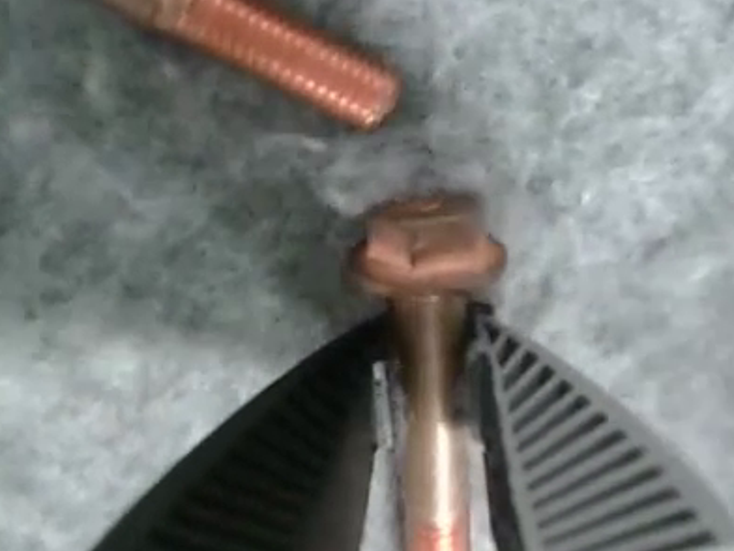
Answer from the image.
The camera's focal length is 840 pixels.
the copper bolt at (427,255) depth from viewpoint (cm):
11.0
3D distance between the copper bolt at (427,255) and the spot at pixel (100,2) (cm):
5.1
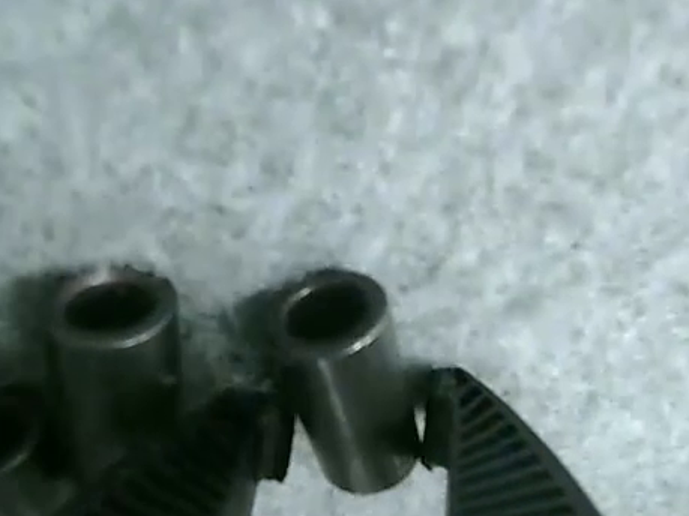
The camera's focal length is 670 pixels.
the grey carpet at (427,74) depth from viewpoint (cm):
9.9
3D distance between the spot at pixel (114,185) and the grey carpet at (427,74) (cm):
5.0
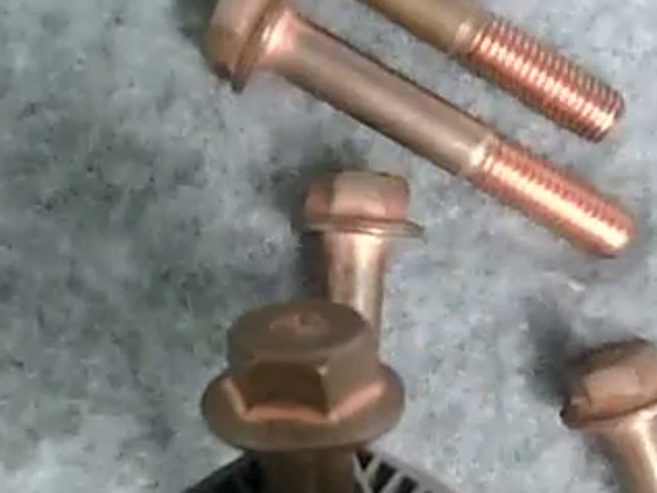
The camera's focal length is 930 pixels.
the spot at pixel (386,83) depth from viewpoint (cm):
14.8
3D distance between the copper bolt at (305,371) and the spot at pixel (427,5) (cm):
7.4
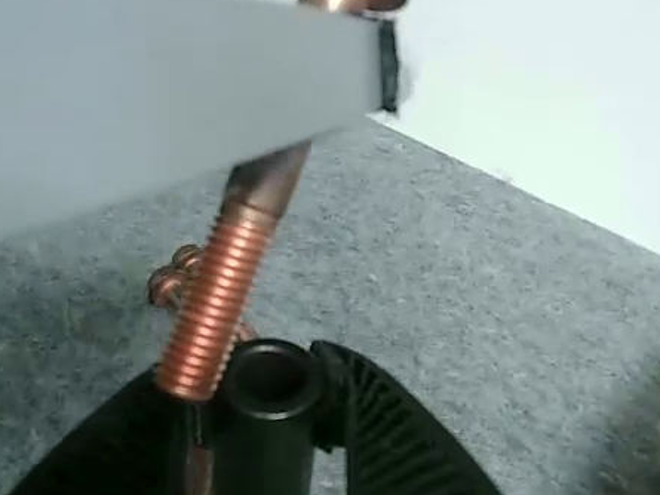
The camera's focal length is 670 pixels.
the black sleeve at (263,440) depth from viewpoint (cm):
11.4
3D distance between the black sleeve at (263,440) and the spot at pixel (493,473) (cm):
17.5
